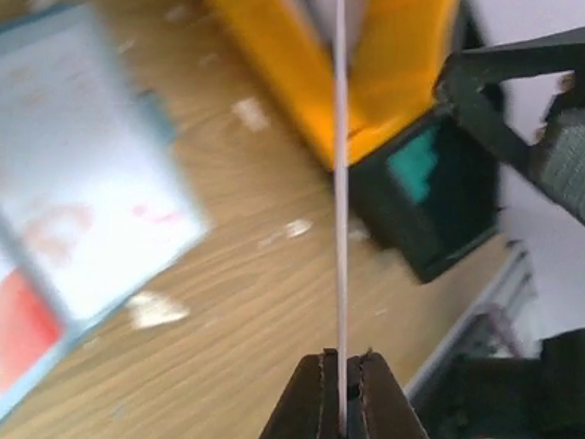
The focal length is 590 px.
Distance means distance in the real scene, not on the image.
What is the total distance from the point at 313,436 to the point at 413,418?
0.040ft

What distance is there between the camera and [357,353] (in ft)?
1.22

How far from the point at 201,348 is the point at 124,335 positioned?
42 mm

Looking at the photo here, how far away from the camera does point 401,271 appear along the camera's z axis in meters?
0.44

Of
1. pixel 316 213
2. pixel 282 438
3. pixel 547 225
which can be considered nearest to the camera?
pixel 282 438

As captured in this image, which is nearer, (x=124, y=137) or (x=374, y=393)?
(x=374, y=393)

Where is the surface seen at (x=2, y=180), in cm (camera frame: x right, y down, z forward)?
(-8.8, -1.2, 18.5)

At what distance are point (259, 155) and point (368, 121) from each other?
64mm

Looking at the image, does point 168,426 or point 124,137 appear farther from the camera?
point 168,426

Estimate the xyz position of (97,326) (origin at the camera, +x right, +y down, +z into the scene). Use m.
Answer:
(-0.071, 0.039, 0.224)

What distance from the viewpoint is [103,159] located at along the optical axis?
0.21 meters

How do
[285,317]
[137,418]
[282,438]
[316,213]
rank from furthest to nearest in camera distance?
[316,213]
[285,317]
[137,418]
[282,438]

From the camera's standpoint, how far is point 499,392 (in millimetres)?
435

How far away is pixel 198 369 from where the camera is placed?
26.2 centimetres

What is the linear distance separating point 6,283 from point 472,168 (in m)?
0.31

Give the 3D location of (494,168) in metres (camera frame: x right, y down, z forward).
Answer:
(0.142, -0.035, 0.400)

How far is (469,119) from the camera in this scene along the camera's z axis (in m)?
0.18

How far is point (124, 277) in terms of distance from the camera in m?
0.21

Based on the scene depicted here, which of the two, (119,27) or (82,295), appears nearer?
(82,295)

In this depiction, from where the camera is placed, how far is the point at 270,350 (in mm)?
303

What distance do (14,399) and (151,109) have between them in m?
0.12

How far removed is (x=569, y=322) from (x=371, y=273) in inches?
17.57

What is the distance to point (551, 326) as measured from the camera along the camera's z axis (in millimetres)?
736
